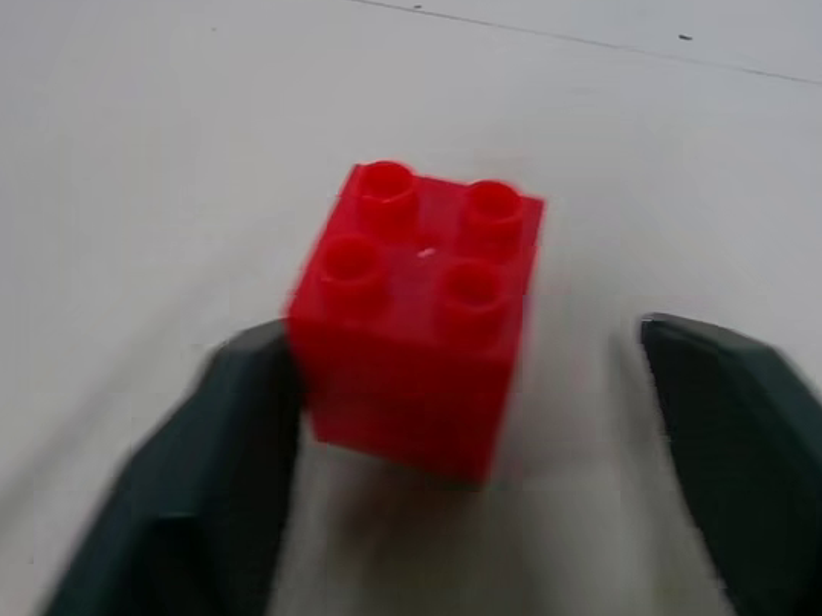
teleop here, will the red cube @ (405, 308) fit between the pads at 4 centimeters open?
Yes

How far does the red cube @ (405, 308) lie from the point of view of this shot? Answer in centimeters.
Approx. 7.8 centimeters

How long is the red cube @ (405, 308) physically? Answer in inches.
Approx. 1.7 inches

